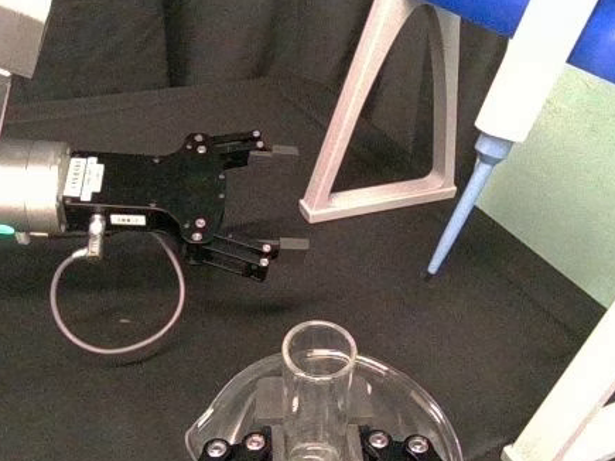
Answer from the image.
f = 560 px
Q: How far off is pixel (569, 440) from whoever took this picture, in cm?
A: Roughly 30.1 centimeters.
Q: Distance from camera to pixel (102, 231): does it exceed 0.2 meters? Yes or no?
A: Yes
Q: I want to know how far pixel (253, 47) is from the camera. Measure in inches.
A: 30.4 inches.
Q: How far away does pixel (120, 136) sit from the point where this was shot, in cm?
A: It's 63.8 centimeters away.
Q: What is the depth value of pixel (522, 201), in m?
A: Roughly 0.897 meters from the viewpoint.
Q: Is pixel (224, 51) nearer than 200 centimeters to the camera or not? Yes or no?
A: Yes
